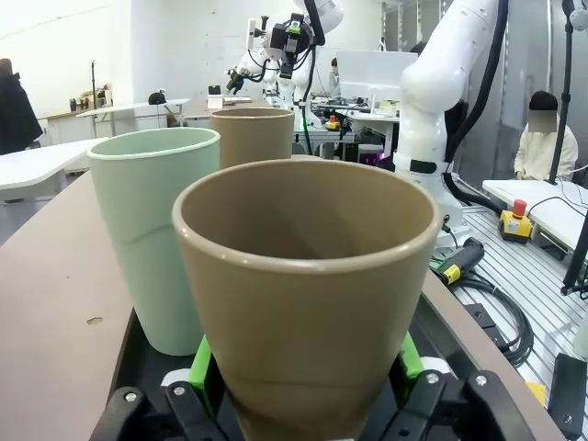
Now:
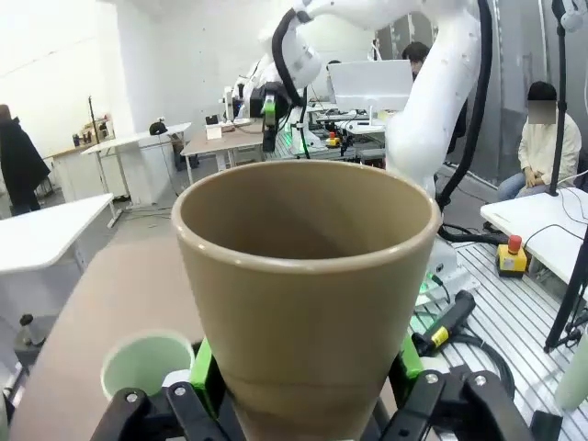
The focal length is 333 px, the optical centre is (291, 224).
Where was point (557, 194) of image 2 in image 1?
[556, 183]
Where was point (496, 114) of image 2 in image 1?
[495, 124]
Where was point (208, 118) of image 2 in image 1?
[210, 88]
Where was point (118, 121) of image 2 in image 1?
[118, 89]
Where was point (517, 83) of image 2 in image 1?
[518, 100]
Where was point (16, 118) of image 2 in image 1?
[17, 74]
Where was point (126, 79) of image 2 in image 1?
[131, 48]
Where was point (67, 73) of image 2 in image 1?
[73, 39]
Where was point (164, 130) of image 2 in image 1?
[164, 101]
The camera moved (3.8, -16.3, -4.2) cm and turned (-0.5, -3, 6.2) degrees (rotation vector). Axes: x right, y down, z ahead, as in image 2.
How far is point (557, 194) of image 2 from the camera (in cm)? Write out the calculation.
In image 1: (556, 183)
Lens distortion: too large to triangulate
Depth by eye ≈ 97.2 cm
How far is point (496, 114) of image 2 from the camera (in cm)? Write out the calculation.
In image 1: (495, 124)
Lens distortion: too large to triangulate
Depth by eye ≈ 292.9 cm
